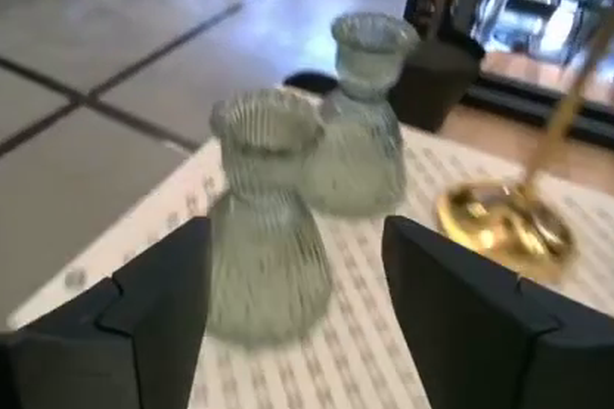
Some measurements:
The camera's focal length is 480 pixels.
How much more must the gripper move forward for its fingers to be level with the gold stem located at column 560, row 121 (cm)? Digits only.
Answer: 9.8
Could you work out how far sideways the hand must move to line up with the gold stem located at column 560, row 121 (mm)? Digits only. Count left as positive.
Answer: -118
